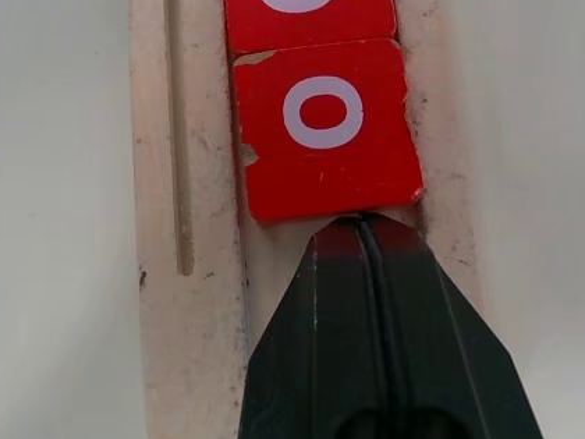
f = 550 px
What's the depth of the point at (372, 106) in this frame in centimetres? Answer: 10.1 centimetres
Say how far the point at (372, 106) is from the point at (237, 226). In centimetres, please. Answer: 3.4 centimetres
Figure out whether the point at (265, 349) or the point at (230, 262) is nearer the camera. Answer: the point at (265, 349)
